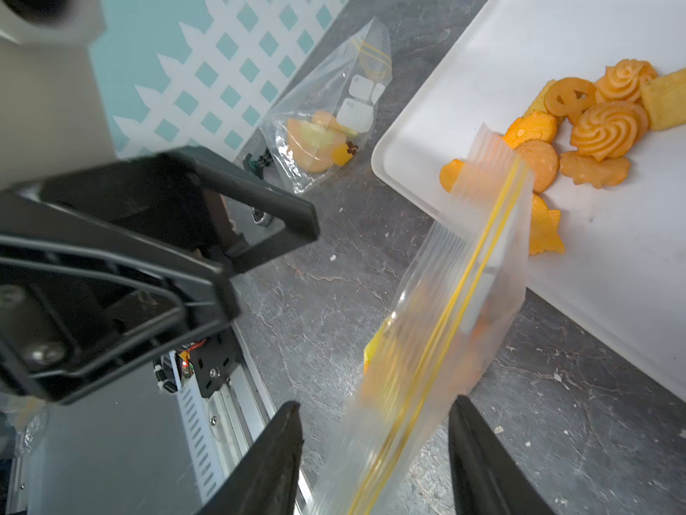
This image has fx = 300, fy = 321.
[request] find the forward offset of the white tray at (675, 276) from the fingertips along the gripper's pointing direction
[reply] ~0.108 m
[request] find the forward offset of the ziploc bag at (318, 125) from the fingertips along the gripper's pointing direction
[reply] ~0.302 m
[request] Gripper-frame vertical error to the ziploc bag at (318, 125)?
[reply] 0.061 m up
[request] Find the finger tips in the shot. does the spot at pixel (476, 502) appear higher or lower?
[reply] lower
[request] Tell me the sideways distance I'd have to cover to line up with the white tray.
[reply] 0.200 m to the right
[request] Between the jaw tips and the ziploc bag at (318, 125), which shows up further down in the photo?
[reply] the jaw tips
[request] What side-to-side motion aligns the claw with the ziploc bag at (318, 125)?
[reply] 0.064 m to the left
